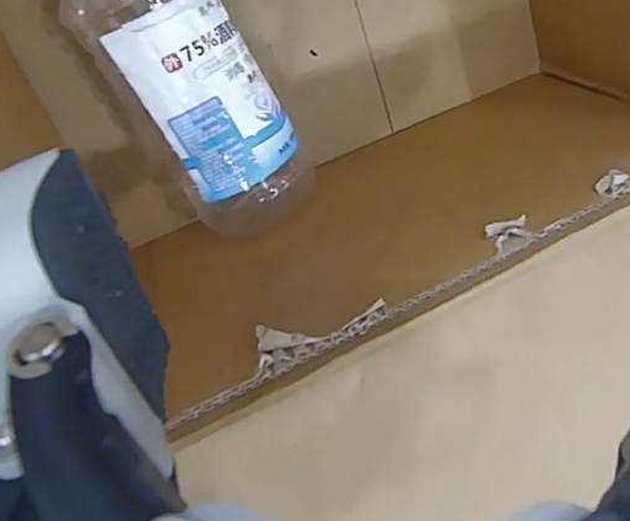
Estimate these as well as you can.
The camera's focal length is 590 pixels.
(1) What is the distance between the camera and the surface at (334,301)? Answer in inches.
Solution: 9.7 in
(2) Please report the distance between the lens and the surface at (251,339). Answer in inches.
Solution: 9.6 in
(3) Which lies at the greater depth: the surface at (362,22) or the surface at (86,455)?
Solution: the surface at (362,22)
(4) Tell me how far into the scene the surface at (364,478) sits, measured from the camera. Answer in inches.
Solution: 8.9 in
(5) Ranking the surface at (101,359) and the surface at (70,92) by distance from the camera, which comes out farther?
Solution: the surface at (70,92)
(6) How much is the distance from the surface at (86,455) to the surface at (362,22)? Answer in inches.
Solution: 11.9 in
